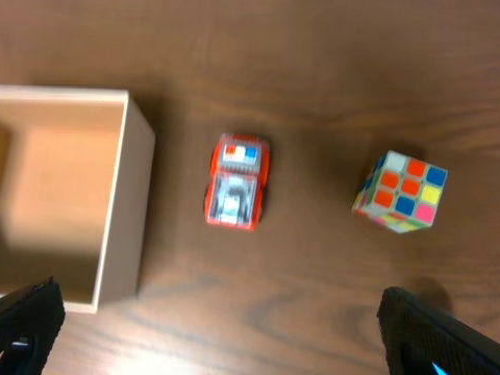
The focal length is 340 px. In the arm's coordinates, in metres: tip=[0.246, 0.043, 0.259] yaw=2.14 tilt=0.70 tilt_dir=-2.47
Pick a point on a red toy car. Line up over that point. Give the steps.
Red toy car: at (236, 179)
Where the gripper would land: (240, 286)
Offset right in the picture ≈ 0.000 m
Offset up in the picture ≈ 0.096 m
Picture right, in the arm's axes = (cos(yaw), sin(yaw)) = (cos(2.14), sin(2.14)) = (-0.539, 0.842)
Picture up, in the arm's axes = (-sin(yaw), cos(yaw)) = (-0.842, -0.539)
Move = offset right × picture right + offset up × picture up = 0.000 × (-0.539, 0.842) + 0.096 × (-0.842, -0.539) = (-0.081, -0.052) m
Goal = tip + move = (0.246, 0.043) + (-0.081, -0.052) = (0.165, -0.009) m
Distance to move = √((-0.081)² + (-0.052)²) = 0.096 m
Lined up before the move (within 0.02 m)? 0.096 ≥ 0.02, so no
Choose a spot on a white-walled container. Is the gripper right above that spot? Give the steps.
White-walled container: at (126, 208)
Where the gripper would land: (240, 286)
Offset right in the picture ≈ -0.105 m
Offset up in the picture ≈ 0.072 m
Picture right, in the arm's axes = (cos(yaw), sin(yaw)) = (cos(2.14), sin(2.14)) = (-0.539, 0.842)
Picture up, in the arm's axes = (-sin(yaw), cos(yaw)) = (-0.842, -0.539)
Move = offset right × picture right + offset up × picture up = -0.105 × (-0.539, 0.842) + 0.072 × (-0.842, -0.539) = (-0.004, -0.127) m
Goal = tip + move = (0.246, 0.043) + (-0.004, -0.127) = (0.242, -0.084) m
Distance to move = √((-0.004)² + (-0.127)²) = 0.127 m
Lined up (within 0.02 m)? 0.127 ≥ 0.02, so no
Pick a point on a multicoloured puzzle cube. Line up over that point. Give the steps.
Multicoloured puzzle cube: at (400, 192)
Where the gripper would land: (240, 286)
Offset right in the picture ≈ 0.150 m
Offset up in the picture ≈ 0.086 m
Picture right, in the arm's axes = (cos(yaw), sin(yaw)) = (cos(2.14), sin(2.14)) = (-0.539, 0.842)
Picture up, in the arm's axes = (-sin(yaw), cos(yaw)) = (-0.842, -0.539)
Move = offset right × picture right + offset up × picture up = 0.150 × (-0.539, 0.842) + 0.086 × (-0.842, -0.539) = (-0.153, 0.080) m
Goal = tip + move = (0.246, 0.043) + (-0.153, 0.080) = (0.093, 0.123) m
Distance to move = √((-0.153)² + 0.080²) = 0.173 m
Lined up before the move (within 0.02 m)? 0.173 ≥ 0.02, so no
